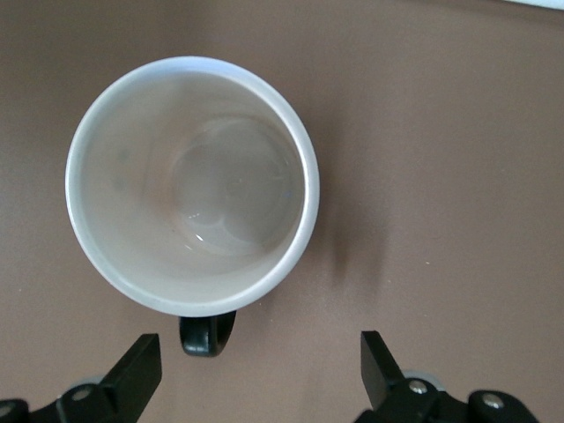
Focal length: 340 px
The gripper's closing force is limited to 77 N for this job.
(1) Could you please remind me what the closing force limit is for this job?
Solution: The closing force limit is 77 N.
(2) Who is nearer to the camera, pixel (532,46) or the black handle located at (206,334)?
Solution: The black handle located at (206,334), it seems.
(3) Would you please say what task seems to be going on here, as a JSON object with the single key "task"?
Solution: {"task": "moving the gripper near a mug, possibly to pick it up"}
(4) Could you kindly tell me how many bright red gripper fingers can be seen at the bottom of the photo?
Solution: The two gripper fingers at the bottom are black, not bright red.
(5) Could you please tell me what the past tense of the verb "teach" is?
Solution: Taught
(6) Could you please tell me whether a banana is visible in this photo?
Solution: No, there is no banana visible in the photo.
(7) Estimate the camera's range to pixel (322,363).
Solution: Maybe 21.0 centimeters.
